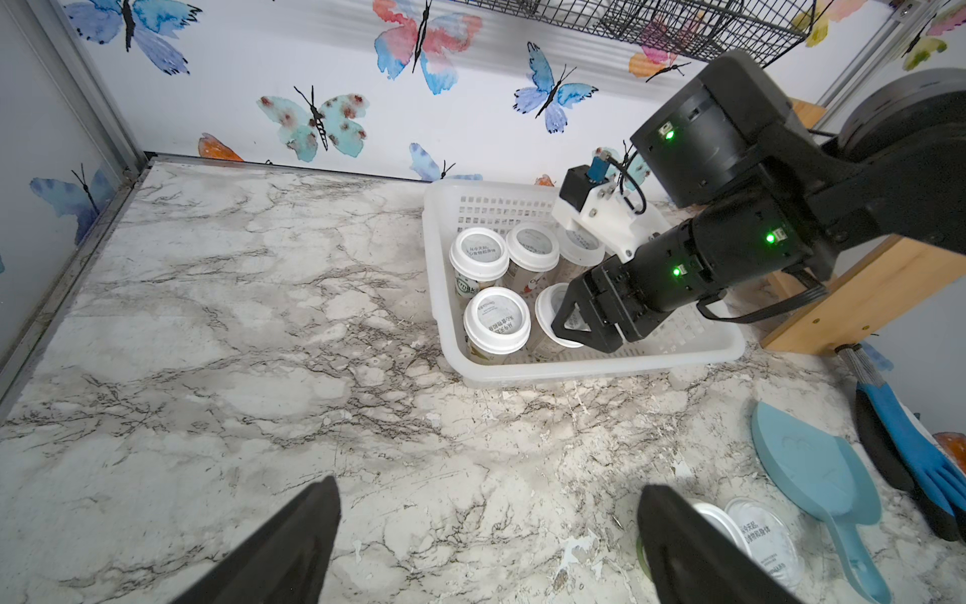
> By how much, and which way, is the white basket near (689, 341) off to the side of the gripper? Answer in a sentence.
Relative to the jaws, the side-to-side position of the white basket near (689, 341) is 0.245 m to the right.
> How far is the white basket near (689, 341) beyond where the jaws currently end, along the gripper axis? Answer in a sentence.
Along the tool axis, the white basket near (689, 341) sits beyond the tool tip by 0.286 m.
